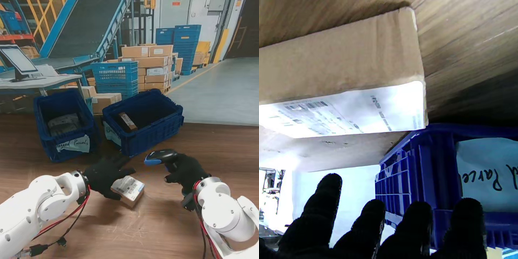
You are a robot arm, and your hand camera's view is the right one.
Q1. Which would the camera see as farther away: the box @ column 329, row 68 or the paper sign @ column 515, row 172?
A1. The paper sign.

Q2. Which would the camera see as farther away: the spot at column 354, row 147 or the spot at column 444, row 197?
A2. The spot at column 354, row 147.

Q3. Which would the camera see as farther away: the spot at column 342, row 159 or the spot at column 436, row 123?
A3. The spot at column 342, row 159.

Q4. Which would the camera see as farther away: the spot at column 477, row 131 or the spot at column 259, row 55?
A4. The spot at column 477, row 131.

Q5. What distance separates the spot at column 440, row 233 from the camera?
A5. 216 millimeters.

